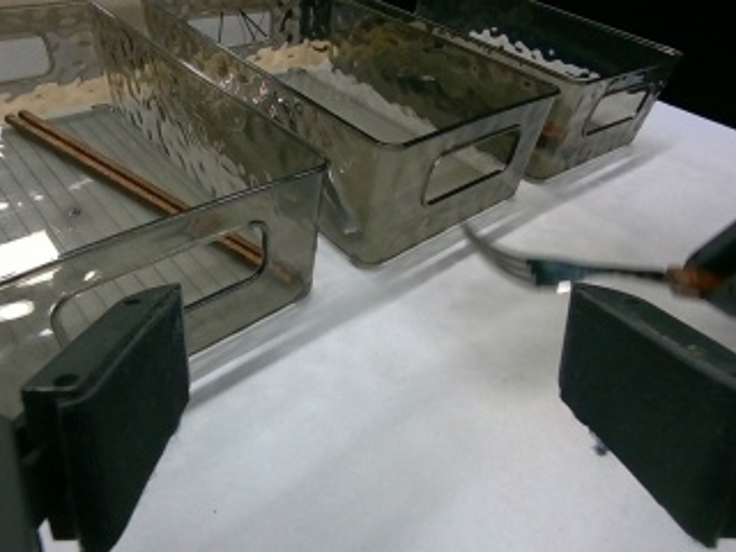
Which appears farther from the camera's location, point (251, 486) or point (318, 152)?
point (318, 152)

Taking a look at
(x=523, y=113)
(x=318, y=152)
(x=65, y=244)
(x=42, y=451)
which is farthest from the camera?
(x=523, y=113)

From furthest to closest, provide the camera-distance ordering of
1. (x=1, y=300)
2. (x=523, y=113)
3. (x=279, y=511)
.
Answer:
(x=523, y=113) → (x=279, y=511) → (x=1, y=300)

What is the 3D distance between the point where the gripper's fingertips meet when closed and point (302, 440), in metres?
0.105

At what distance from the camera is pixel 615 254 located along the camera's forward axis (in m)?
0.325

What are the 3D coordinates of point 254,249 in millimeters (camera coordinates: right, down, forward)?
(-62, -14, 267)

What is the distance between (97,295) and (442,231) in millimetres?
196

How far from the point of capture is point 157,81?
298 mm

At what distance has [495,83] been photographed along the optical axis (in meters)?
0.341

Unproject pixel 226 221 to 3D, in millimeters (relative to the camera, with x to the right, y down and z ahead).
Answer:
(-53, -20, 183)

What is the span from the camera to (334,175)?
25.9 centimetres

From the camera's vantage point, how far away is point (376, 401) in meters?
0.216

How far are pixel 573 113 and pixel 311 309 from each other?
229mm

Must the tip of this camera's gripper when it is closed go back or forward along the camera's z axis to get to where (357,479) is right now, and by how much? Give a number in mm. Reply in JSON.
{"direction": "forward", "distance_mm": 74}

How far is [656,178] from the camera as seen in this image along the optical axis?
41.4cm

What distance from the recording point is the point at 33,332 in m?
0.152

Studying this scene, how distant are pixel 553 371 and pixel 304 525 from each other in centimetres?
13.7

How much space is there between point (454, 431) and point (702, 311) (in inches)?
7.13

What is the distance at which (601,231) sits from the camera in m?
0.345

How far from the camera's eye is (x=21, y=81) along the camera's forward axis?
32.7 centimetres

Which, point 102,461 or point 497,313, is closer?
point 102,461

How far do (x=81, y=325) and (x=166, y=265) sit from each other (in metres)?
0.053

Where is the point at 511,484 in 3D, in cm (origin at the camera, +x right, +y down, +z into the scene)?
(5.5, 8.1, 19.7)

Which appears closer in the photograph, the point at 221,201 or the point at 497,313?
the point at 221,201

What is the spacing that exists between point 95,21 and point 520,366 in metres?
0.355

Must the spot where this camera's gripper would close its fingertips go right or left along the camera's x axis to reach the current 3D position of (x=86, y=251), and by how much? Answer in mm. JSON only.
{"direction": "left", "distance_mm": 90}

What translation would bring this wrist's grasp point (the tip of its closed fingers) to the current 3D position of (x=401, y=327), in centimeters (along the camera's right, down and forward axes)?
(1.4, 1.8, 13.6)
